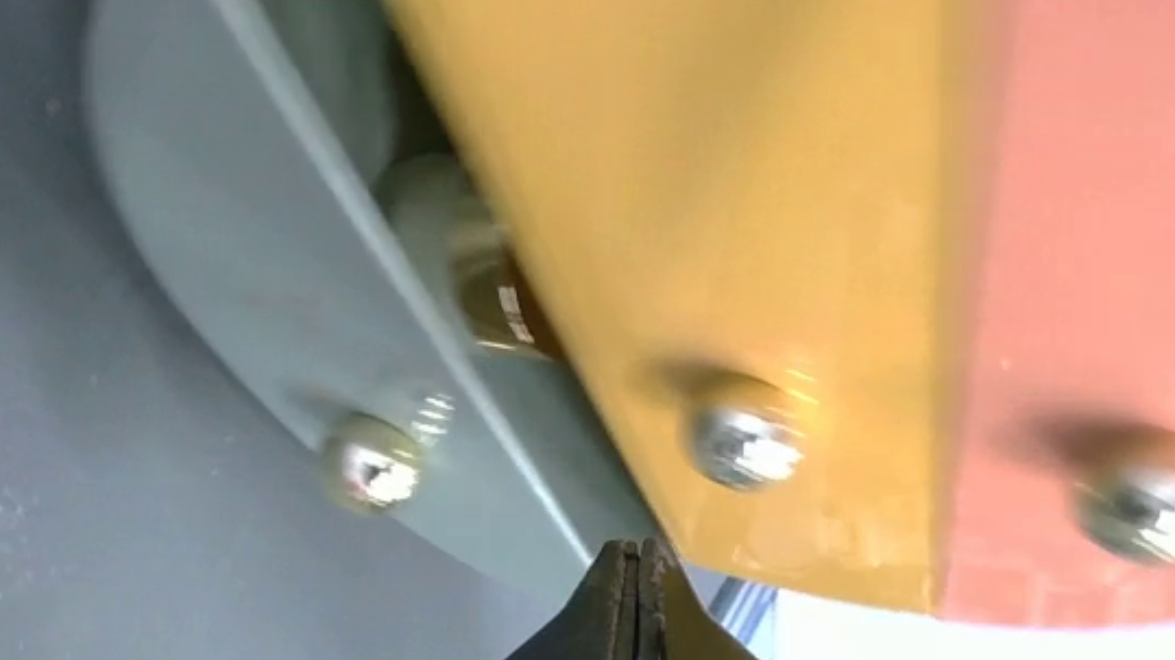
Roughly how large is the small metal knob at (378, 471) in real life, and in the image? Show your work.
Real size ~ 2.1 cm
Edge pixels: (324, 444), (413, 489)
Size in the image = sqrt((413 - 324)**2 + (489 - 444)**2) = 100 px
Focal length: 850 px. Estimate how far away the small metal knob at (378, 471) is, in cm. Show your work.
Distance = focal length * real size / size in the image = 850 * 2.1 / 100 = 17.9 cm
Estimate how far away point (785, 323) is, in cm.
14.2
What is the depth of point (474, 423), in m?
0.179
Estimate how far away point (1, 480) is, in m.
0.174
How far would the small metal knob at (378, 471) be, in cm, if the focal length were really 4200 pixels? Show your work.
Distance = focal length * real size / size in the image = 4200 * 2.1 / 100 = 88.2 cm
